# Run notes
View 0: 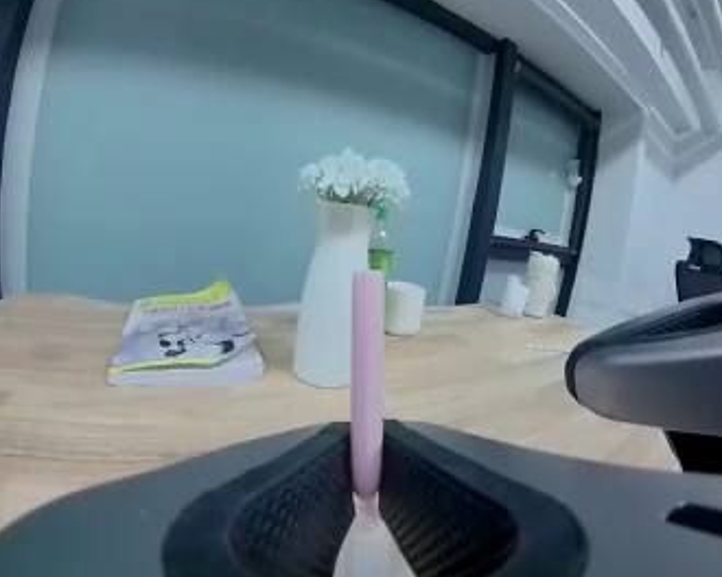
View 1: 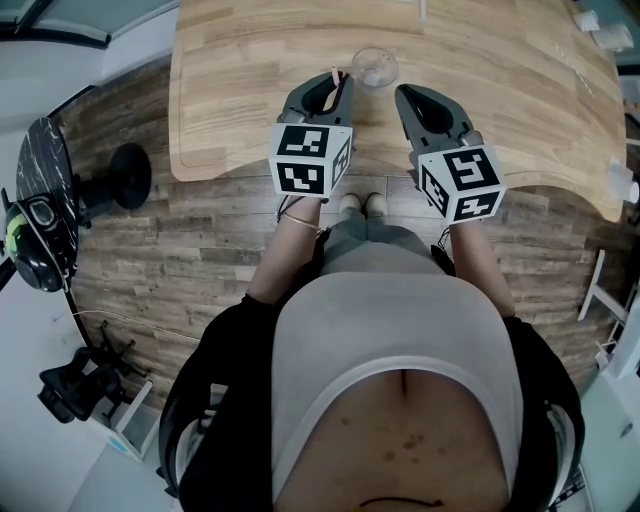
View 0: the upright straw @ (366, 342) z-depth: 97 mm
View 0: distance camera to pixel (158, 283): 860 mm
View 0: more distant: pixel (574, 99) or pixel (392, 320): Pixel (574, 99)
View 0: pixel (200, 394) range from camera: 350 mm
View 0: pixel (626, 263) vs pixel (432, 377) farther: Pixel (626, 263)
